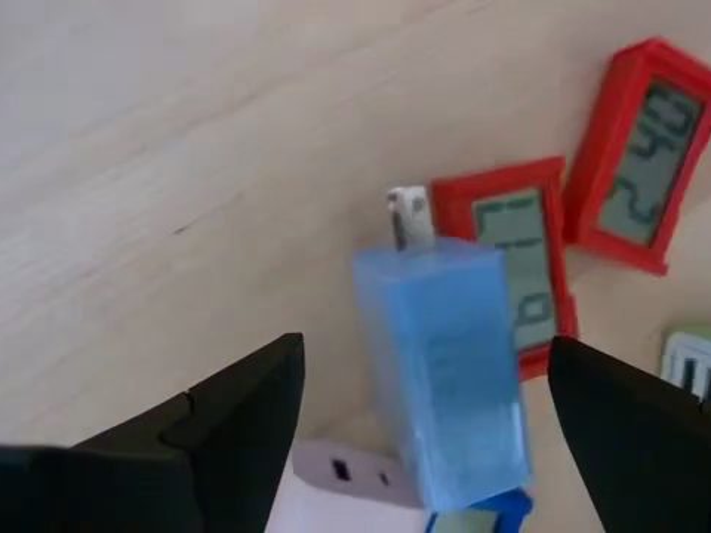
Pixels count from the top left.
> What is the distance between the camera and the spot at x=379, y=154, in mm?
136 mm
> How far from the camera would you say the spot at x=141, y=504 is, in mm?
49 mm
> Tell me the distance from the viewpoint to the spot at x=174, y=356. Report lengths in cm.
13 cm
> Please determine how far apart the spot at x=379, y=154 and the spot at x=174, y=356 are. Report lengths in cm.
8 cm
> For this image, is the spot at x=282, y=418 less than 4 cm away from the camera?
No
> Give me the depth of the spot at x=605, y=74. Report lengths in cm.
15 cm
